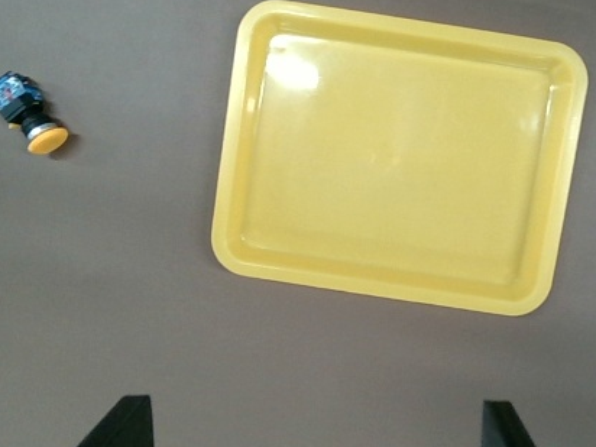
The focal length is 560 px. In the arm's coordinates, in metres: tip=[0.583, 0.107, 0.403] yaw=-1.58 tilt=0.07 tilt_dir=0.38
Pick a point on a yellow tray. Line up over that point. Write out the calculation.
Yellow tray: at (401, 155)
Where the gripper would land: (355, 243)
Gap right in the image ≈ 0.046 m
Gap up in the image ≈ 0.088 m
Image right, in the arm's axes = (cos(yaw), sin(yaw)) = (cos(-1.58), sin(-1.58)) = (-0.009, -1.000)
Image up, in the arm's axes = (-sin(yaw), cos(yaw)) = (1.000, -0.009)
Move = gap right × image right + gap up × image up = 0.046 × (-0.009, -1.000) + 0.088 × (1.000, -0.009) = (0.088, -0.047) m
New position = tip + move = (0.583, 0.107) + (0.088, -0.047) = (0.671, 0.060) m
Length of the move = √(0.088² + (-0.047)²) = 0.100 m
Already lined up (within 0.02 m)? 0.100 ≥ 0.02, so no
